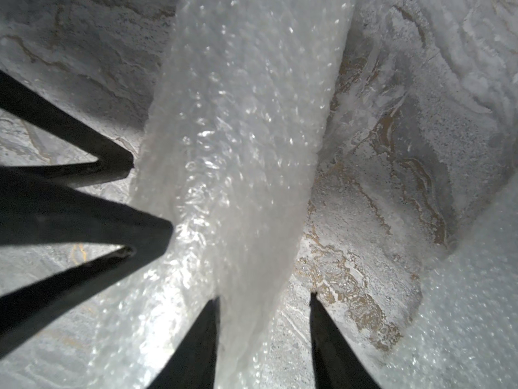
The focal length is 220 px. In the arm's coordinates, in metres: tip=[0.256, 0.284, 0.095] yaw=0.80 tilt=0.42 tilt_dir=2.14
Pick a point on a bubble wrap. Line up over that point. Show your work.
Bubble wrap: at (501, 327)
Where the gripper would land: (259, 251)
Error right in the picture ≈ 0.230 m
Error up in the picture ≈ -0.073 m
Picture right, in the arm's axes = (cos(yaw), sin(yaw)) = (cos(0.80), sin(0.80)) = (0.697, 0.717)
Picture up, in the arm's axes = (-sin(yaw), cos(yaw)) = (-0.717, 0.697)
Move = error right × picture right + error up × picture up = 0.230 × (0.697, 0.717) + (-0.073) × (-0.717, 0.697) = (0.213, 0.114) m
New position = tip + move = (0.256, 0.284) + (0.213, 0.114) = (0.469, 0.398) m
Distance to move = √(0.213² + 0.114²) = 0.242 m
Lined up before the move (within 0.02 m)? 0.242 ≥ 0.02, so no
